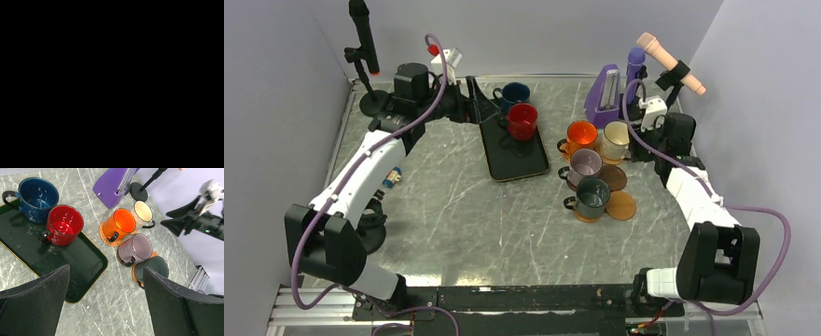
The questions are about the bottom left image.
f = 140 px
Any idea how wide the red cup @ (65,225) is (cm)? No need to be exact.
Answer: ~8 centimetres
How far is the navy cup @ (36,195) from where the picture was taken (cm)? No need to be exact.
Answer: ~38 centimetres
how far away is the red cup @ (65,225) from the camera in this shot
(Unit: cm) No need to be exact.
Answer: ~42 centimetres
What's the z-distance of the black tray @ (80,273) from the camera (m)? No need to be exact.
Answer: ~0.41 metres
